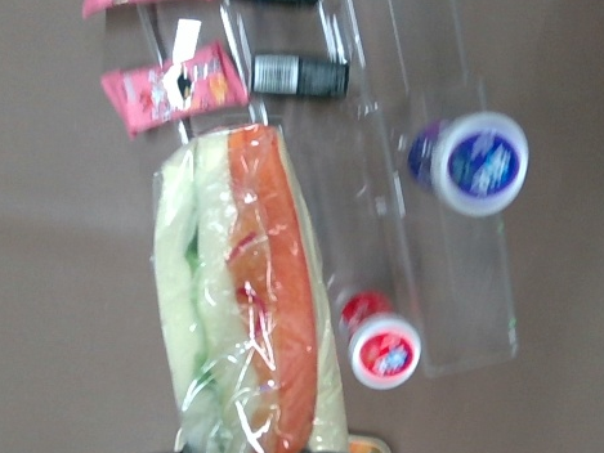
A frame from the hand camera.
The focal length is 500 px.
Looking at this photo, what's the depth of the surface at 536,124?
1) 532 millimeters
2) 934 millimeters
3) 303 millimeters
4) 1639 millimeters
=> 1) 532 millimeters
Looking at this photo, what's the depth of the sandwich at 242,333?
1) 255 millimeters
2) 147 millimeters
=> 2) 147 millimeters
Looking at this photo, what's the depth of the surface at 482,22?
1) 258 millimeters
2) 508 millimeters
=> 2) 508 millimeters
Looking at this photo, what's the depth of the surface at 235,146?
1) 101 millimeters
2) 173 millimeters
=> 2) 173 millimeters
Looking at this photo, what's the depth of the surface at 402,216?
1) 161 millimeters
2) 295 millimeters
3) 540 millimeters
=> 3) 540 millimeters
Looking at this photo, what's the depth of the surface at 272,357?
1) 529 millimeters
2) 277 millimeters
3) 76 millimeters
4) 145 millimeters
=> 4) 145 millimeters
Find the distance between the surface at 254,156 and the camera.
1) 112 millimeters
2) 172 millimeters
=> 2) 172 millimeters
